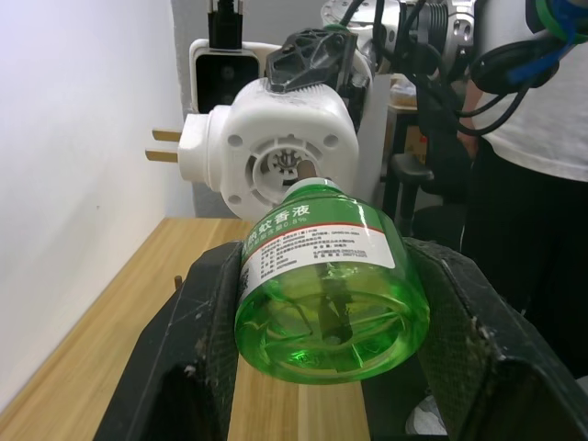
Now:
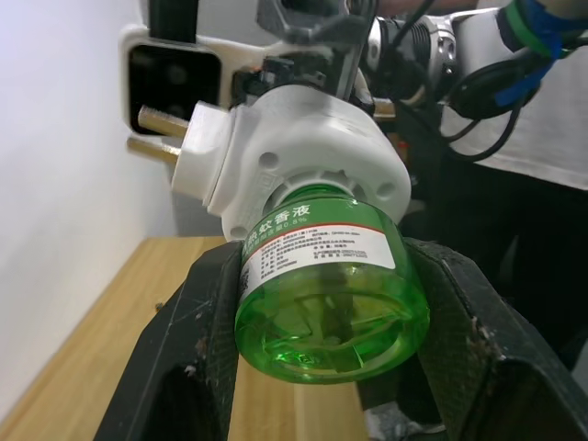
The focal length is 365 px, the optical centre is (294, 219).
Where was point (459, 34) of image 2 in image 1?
[482, 13]
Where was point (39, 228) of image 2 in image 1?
[68, 199]
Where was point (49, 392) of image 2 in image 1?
[74, 352]
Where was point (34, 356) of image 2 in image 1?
[61, 318]
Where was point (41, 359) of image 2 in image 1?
[68, 322]
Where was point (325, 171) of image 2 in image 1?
moved
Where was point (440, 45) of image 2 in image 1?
[456, 28]
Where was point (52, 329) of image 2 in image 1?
[78, 295]
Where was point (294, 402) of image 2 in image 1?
hidden
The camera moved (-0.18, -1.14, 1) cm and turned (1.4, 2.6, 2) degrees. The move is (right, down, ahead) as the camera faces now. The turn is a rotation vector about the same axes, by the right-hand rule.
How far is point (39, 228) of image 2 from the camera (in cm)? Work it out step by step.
In image 1: (68, 199)
Lens distortion: small
With the camera's turn undone = (68, 199) rotated by (-1.4, -2.6, -2) degrees = (44, 216)
Disparity in y = 216 - 228 = -12 px
Pixels from centre = 216 - 219 = -3 px
Depth = (focal length × move down - pixels from centre × move ahead) / disparity = (365 × (-1.14) - (-3) × 1) / (-12) = (-416.1 - (-3)) / (-12) = -413.1 / (-12) = 34.4 cm
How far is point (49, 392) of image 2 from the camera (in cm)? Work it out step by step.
In image 1: (74, 352)
Lens distortion: small
With the camera's turn undone = (74, 352) rotated by (-1.4, -2.6, -2) degrees = (54, 374)
Disparity in y = 374 - 392 = -18 px
Pixels from centre = 374 - 219 = 155 px
Depth = (focal length × move down - pixels from centre × move ahead) / disparity = (365 × (-1.14) - 155 × 1) / (-18) = (-416.1 - 155) / (-18) = -571.1 / (-18) = 31.7 cm
